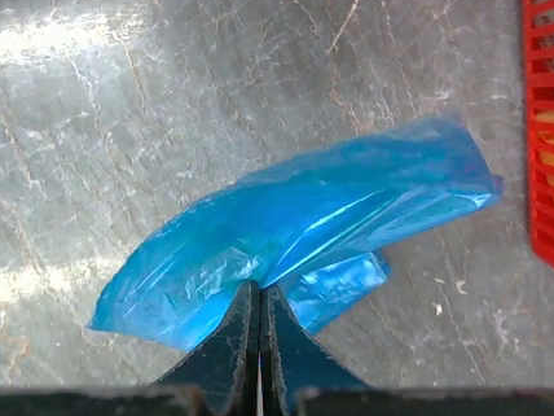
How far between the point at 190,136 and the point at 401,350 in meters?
0.231

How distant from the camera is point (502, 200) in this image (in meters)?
0.389

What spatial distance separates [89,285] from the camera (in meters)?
0.359

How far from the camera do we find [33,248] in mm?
350

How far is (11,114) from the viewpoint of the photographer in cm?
33.5

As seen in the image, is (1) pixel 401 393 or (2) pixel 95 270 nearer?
(1) pixel 401 393

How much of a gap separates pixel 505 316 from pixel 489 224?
7.8 centimetres

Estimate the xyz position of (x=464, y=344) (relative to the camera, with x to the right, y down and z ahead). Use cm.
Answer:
(15.0, 10.9, 40.4)

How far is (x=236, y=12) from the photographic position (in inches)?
13.53

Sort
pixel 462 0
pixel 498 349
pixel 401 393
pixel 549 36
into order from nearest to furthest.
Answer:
pixel 401 393 → pixel 549 36 → pixel 462 0 → pixel 498 349

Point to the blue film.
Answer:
(293, 232)

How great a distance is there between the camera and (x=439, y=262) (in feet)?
1.281

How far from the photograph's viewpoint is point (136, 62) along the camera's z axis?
1.116 ft

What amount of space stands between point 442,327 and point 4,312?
330mm

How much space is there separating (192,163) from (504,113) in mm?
230

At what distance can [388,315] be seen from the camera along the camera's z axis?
15.43 inches

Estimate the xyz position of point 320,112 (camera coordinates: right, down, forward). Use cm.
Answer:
(3.0, -6.7, 36.1)

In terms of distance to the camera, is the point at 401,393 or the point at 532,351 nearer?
the point at 401,393
